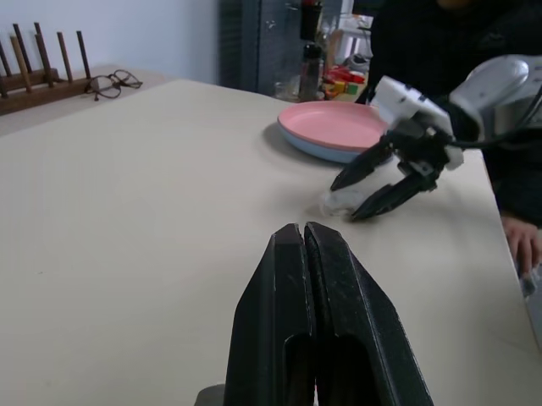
(1) What's the z-distance of the spot at pixel (x=388, y=303) from the camera?
Solution: 0.07 meters
(2) What's the z-distance of the light blue plate at (x=326, y=153) from the camera?
Solution: 0.43 meters
(3) What's the z-distance of the spot at pixel (x=445, y=206) from the camera?
Solution: 0.37 meters
(4) What's the z-distance of the spot at pixel (x=411, y=99) from the camera?
Solution: 0.28 meters
(5) What's the z-distance of the spot at pixel (x=14, y=57) from the camera?
Solution: 0.60 meters
(6) What's the z-distance of the spot at pixel (x=432, y=156) from the camera?
Solution: 0.30 meters
(7) Work out how far the spot at pixel (x=301, y=271) is from the camera's viewpoint.
Solution: 0.07 meters
(8) In this picture, how far from the camera is the spot at pixel (x=252, y=141)?
Solution: 0.47 meters
